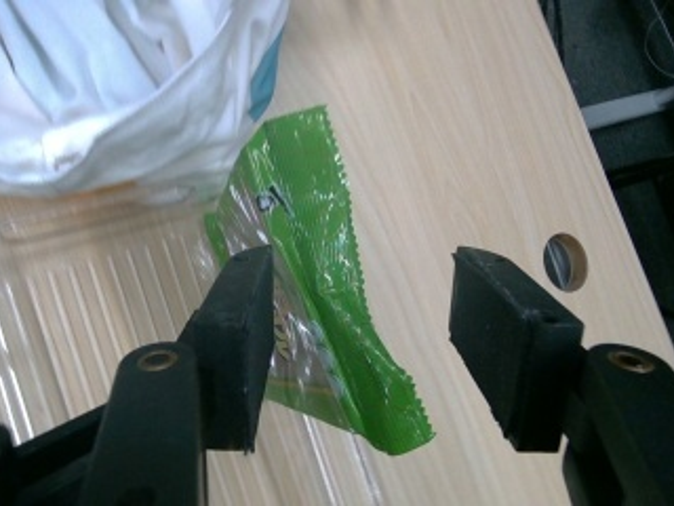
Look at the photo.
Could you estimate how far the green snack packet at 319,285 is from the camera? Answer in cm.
14.9 cm
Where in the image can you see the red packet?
I don't see a red packet.
